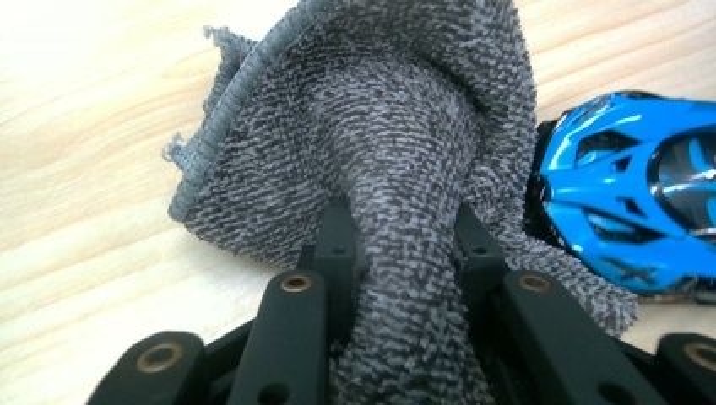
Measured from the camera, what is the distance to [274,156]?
90mm

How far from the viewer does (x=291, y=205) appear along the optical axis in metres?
0.093

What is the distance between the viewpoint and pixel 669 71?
157 mm

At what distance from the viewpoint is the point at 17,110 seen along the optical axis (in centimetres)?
13.1

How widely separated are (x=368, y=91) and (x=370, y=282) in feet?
0.144

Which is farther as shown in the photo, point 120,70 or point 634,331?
point 120,70

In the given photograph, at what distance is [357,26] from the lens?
0.082m

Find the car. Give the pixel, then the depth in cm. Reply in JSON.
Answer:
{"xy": [630, 193], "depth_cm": 11.1}

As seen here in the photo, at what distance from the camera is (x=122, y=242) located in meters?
0.119

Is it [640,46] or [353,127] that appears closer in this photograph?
[353,127]

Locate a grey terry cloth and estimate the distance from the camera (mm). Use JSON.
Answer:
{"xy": [406, 137], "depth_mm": 81}

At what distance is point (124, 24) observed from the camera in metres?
0.148

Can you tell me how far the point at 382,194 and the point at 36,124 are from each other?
5.29 inches

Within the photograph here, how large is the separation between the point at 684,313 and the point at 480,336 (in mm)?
97

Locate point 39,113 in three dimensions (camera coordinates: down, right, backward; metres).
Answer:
(-0.032, -0.115, -0.131)

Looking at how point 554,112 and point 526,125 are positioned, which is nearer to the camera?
point 526,125

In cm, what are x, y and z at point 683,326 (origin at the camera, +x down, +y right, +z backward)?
(4.0, 10.6, -11.9)

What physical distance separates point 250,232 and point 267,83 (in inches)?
1.46

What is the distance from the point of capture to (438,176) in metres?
0.080
